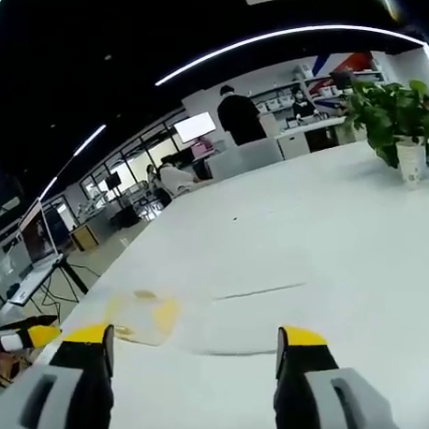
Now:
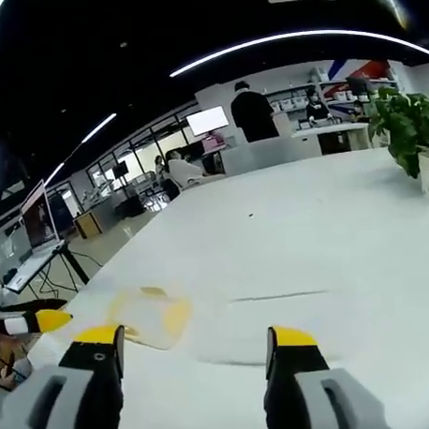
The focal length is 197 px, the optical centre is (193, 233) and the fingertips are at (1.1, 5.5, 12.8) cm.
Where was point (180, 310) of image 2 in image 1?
[169, 309]
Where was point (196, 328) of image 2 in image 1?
[184, 324]
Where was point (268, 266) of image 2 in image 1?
[251, 264]
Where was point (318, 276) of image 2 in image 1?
[299, 270]
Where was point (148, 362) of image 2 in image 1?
[141, 359]
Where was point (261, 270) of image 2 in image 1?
[245, 268]
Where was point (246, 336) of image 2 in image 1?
[232, 329]
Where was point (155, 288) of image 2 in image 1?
[147, 292]
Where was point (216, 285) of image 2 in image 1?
[203, 285]
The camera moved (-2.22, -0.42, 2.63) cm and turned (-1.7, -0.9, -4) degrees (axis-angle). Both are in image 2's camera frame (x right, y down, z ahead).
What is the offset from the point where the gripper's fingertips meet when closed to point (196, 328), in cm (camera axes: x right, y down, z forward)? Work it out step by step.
In image 1: (184, 324)
Lens distortion: small
With the camera's turn undone = (184, 324) rotated by (1.7, 0.9, 4) degrees = (181, 316)
Parallax in x = 181 - 196 = -15 px
Pixels from centre = 181 - 193 = -12 px
Depth = (focal length · move right - pixels from centre · move ahead) / parallax = (197 · (-2.22) - (-12) · 2.63) / (-15) = (-437.34 - (-31.56)) / (-15) = -405.78 / (-15) = 27.1 cm
Right of the camera ≈ 0.4 cm
Down from the camera ≈ 14.3 cm
From the fingertips = (right, down, depth) - fingertips = (0.4, 14.3, 27.1) - (1.1, 5.5, 12.8) = (-0.7, 8.8, 14.3) cm
Would the fingertips close on that exact spot? no
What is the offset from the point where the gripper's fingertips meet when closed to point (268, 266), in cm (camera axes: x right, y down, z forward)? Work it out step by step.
In image 1: (251, 264)
Lens distortion: too large to triangulate
Depth ≈ 32.9 cm
Right of the camera ≈ 13.3 cm
Down from the camera ≈ 5.9 cm
From the fingertips = (right, down, depth) - fingertips = (13.3, 5.9, 32.9) - (1.1, 5.5, 12.8) = (12.2, 0.4, 20.1) cm
Would the fingertips close on that exact spot? no
